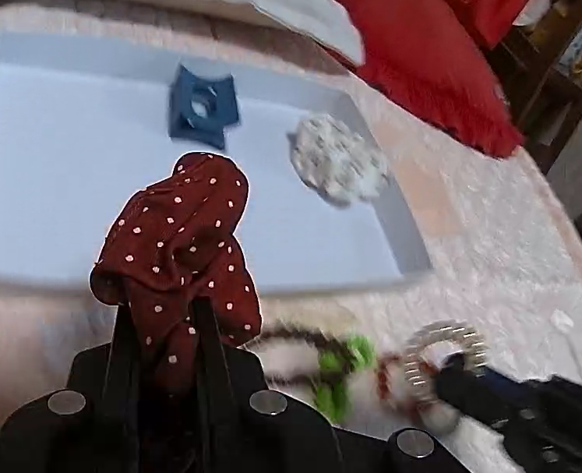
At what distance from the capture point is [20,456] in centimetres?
5.6

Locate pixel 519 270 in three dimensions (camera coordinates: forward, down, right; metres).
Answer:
(0.529, 0.043, 0.277)

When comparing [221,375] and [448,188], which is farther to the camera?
[448,188]

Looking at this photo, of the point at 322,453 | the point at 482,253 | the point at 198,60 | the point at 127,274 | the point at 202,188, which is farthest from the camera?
the point at 482,253

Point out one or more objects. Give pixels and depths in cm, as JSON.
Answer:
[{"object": "dotted maroon scrunchie", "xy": [184, 234], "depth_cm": 12.6}]

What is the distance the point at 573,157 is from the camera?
147.1 centimetres

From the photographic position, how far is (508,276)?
507 millimetres

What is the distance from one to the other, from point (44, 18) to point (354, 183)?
305 mm

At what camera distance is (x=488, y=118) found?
2.109 ft

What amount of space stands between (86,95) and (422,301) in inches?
12.73

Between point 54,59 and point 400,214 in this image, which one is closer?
point 54,59

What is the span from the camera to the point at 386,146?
0.504 m

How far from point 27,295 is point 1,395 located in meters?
0.059

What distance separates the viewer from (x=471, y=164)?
610mm

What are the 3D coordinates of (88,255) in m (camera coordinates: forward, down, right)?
(0.265, 0.013, -0.118)

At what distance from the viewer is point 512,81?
3.916 ft

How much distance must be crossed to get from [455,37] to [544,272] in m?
0.344

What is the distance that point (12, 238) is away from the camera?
0.796 feet
